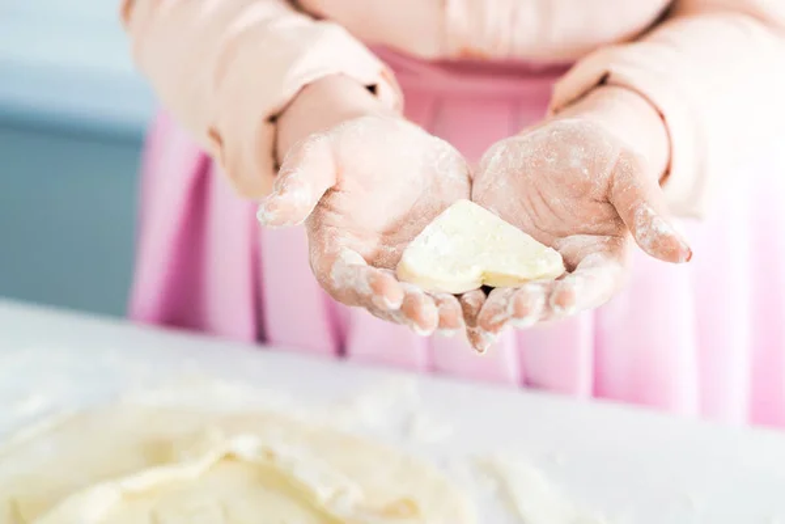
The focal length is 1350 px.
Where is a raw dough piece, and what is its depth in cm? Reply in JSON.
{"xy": [475, 253], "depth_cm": 82.7}
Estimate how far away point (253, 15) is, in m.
1.003
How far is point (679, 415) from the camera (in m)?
1.078
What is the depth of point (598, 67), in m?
0.947
